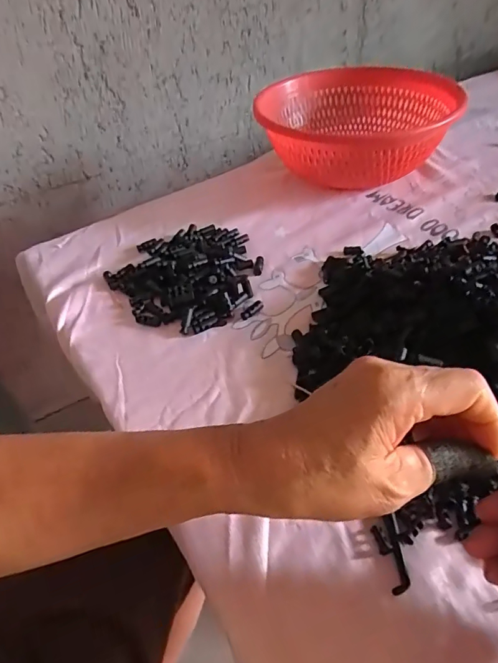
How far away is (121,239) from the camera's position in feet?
1.85

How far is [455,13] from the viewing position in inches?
39.82

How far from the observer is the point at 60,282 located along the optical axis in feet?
1.66

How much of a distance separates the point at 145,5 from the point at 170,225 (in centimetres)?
39.9

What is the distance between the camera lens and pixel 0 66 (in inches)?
25.94

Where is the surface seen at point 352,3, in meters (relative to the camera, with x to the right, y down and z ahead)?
(0.199, -0.630, 0.886)

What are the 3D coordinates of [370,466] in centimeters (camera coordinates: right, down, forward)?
(5.6, 6.2, 21.2)

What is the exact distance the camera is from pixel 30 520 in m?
0.25

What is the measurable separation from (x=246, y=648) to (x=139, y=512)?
0.328ft

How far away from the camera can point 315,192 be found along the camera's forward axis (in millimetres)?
602

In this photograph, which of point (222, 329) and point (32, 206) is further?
point (32, 206)

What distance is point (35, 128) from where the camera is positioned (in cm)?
72.5

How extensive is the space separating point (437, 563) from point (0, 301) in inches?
33.00

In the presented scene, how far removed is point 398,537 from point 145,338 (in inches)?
10.66

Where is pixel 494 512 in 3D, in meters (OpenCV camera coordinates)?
(0.127, 0.093, 0.239)

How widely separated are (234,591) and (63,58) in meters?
0.75

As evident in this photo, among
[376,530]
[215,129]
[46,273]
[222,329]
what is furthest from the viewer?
[215,129]

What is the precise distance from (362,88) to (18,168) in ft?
1.81

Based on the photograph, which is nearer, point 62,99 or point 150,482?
point 150,482

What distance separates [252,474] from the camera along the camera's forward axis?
0.22 m

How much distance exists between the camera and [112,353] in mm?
423

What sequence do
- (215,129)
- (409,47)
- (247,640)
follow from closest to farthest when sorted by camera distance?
1. (247,640)
2. (215,129)
3. (409,47)

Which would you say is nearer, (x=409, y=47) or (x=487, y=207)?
(x=487, y=207)
